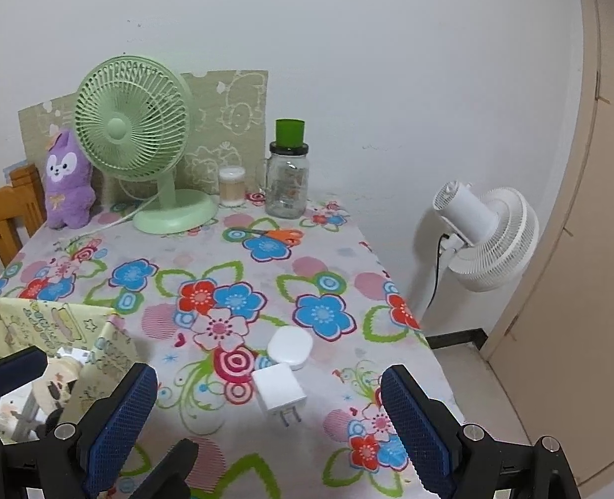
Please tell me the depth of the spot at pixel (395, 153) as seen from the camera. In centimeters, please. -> 71.8 centimeters
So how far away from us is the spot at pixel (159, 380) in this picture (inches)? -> 10.6 inches
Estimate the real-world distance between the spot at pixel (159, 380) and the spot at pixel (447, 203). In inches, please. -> 25.7 inches
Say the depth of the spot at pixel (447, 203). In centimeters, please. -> 64.7 centimeters
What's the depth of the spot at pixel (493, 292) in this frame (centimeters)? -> 111.4 centimeters
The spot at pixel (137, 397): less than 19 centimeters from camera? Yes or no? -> yes
